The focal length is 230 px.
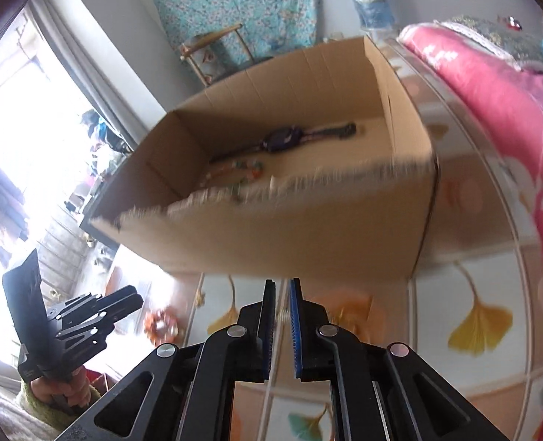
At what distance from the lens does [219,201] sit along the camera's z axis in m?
0.10

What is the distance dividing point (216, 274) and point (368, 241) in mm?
160

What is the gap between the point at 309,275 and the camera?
16.1cm

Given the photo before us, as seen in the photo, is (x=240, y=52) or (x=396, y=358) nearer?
(x=396, y=358)

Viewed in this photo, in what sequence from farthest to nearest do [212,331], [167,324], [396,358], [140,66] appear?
[140,66]
[167,324]
[212,331]
[396,358]

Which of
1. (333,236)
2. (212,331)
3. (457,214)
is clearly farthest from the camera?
(212,331)

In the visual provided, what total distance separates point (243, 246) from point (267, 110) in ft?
0.76

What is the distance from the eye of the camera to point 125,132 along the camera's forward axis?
138.5 centimetres

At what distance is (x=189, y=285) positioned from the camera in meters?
0.23

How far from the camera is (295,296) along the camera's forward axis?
0.337 ft

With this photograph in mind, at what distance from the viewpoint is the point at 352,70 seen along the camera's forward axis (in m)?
0.22

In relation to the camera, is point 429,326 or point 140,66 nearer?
point 429,326

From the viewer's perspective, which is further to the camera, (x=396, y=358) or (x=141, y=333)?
(x=141, y=333)

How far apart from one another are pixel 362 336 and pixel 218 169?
0.948 ft

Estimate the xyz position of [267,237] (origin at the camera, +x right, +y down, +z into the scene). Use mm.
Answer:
(-2, 9, 120)

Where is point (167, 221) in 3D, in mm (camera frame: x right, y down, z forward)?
(-65, 0, 131)

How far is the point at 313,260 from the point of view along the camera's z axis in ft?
0.45

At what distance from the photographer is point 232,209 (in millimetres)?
102

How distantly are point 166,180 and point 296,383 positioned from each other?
0.30 m

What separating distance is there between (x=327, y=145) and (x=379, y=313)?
0.640 ft

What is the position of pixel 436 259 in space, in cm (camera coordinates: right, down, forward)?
(12.0, 2.7, 13.2)

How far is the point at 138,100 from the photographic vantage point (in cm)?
128.4

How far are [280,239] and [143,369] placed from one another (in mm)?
89
